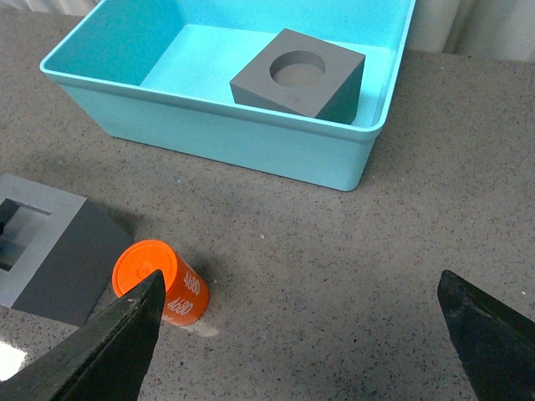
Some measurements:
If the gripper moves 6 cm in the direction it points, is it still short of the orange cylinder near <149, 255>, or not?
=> yes
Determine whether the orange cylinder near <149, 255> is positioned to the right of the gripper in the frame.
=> no
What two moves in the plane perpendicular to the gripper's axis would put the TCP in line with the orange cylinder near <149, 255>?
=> left by 8.9 cm / down by 7.3 cm
